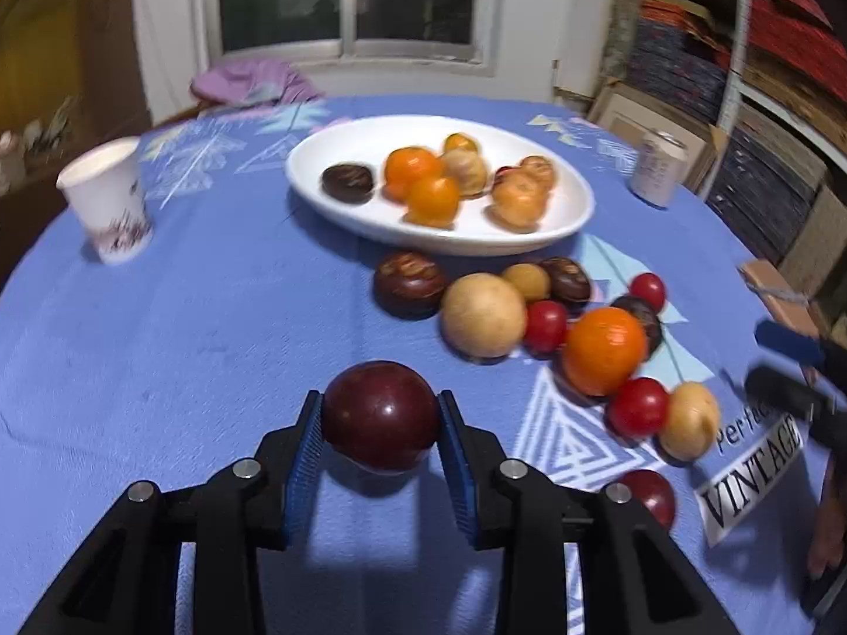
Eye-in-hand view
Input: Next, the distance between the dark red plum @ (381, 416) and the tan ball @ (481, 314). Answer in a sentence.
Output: The distance is about 8.7 cm.
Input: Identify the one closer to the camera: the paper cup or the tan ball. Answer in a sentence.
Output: The tan ball is the nearer one.
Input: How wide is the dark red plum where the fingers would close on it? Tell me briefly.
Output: roughly 3.7 cm
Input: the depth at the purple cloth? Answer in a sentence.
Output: The depth is 86.7 cm.
